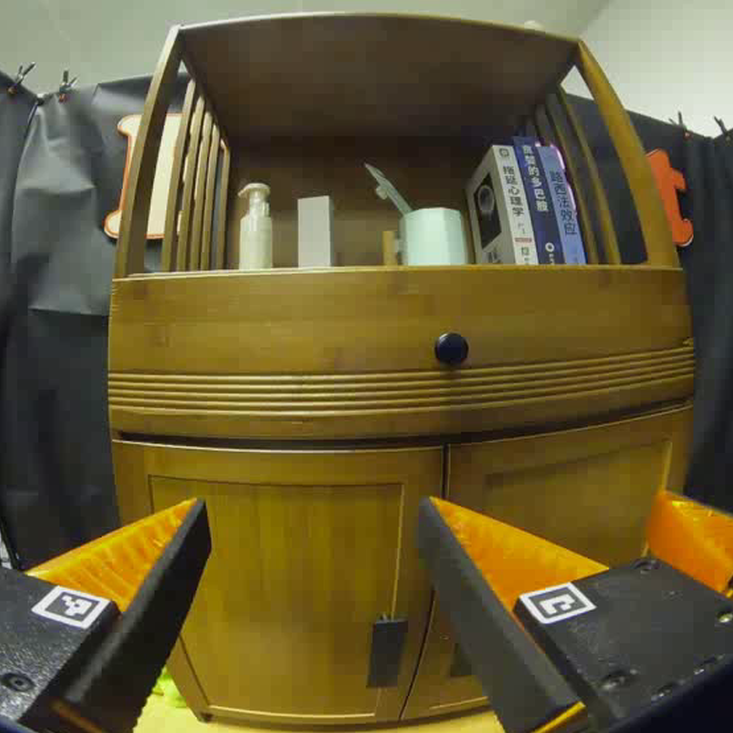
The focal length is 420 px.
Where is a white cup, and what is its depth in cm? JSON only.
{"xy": [433, 227], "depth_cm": 46.6}
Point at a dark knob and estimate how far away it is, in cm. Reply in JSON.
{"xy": [451, 346], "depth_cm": 29.5}
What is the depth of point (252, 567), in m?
0.291
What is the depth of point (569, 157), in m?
0.504
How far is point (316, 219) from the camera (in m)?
0.610
